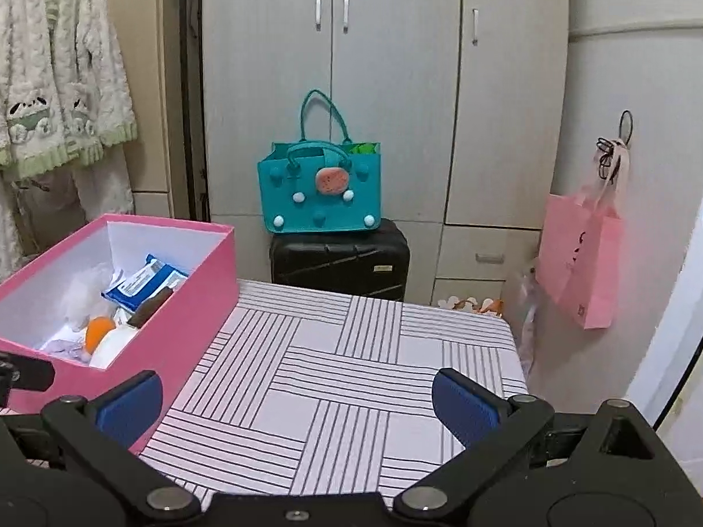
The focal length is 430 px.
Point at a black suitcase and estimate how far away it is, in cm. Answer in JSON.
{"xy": [365, 264], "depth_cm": 103.9}
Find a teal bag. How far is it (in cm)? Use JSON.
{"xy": [317, 185], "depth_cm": 97.6}
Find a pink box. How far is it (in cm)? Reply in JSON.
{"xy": [21, 313], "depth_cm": 41.2}
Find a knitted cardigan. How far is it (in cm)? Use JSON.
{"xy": [41, 91], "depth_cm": 83.5}
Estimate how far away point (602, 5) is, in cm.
73.4
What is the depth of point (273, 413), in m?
0.393
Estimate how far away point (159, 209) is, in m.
1.363
